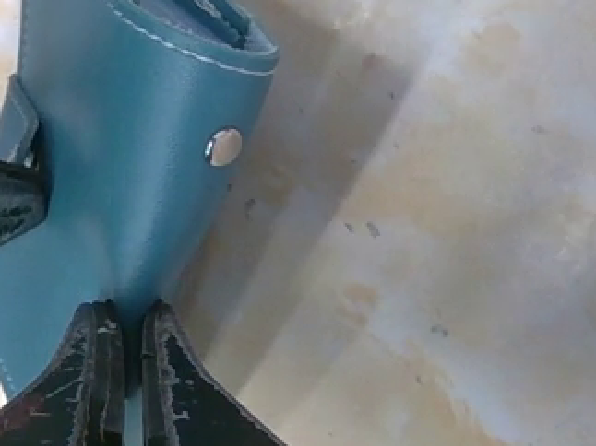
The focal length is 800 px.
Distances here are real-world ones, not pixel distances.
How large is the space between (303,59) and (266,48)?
0.130 ft

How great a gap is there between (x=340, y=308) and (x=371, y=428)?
24 millimetres

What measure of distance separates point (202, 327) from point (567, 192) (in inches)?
3.15

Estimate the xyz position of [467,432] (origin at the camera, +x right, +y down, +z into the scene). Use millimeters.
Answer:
(29, 37, 150)

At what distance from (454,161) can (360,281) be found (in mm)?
29

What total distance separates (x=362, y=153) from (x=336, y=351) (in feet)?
0.128

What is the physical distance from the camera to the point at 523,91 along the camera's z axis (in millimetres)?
144

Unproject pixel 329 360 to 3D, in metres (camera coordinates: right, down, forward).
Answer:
(0.005, 0.027, 0.163)

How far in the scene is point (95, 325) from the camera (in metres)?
0.123

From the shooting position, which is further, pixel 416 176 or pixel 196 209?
pixel 416 176

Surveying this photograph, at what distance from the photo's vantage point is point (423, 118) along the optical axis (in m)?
0.153

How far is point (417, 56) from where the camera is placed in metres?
0.152

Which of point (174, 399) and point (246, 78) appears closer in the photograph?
point (174, 399)

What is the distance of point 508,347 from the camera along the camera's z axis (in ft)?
0.480

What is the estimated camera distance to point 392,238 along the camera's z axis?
0.512ft

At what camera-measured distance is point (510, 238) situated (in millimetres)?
146

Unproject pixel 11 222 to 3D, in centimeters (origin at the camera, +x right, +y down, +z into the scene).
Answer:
(-5.6, 0.0, 15.1)

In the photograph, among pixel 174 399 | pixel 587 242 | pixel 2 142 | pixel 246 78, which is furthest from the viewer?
pixel 2 142

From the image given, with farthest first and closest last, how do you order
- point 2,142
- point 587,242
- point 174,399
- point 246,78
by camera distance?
point 2,142 → point 587,242 → point 246,78 → point 174,399

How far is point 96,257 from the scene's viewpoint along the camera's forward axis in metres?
0.139

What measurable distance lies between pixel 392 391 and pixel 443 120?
0.051 metres

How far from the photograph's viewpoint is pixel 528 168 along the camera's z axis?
0.144 metres
